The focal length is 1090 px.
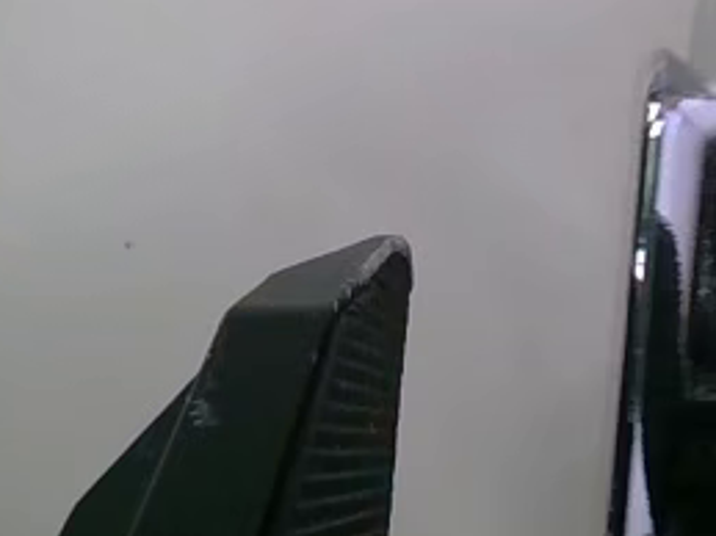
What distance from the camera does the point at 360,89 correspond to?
16.1 centimetres

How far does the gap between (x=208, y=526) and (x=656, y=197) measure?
1.75 inches

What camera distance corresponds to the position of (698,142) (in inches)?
3.40

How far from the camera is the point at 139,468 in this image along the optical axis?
7.2 centimetres

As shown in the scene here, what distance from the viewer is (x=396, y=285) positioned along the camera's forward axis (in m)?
0.11

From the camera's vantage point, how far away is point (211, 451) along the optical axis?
0.229 feet

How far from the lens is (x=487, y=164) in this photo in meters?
0.16

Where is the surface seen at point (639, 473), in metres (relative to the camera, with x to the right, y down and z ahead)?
(0.024, 0.018, 0.091)

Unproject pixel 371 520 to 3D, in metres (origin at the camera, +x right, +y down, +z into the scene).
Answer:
(0.001, 0.021, 0.093)

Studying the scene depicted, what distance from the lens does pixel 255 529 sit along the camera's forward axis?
65 mm

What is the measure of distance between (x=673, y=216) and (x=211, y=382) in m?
0.04

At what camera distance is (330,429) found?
7.8 cm

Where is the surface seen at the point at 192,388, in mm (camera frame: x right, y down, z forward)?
(-11, 8, 76)

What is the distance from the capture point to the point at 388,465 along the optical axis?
0.333 feet
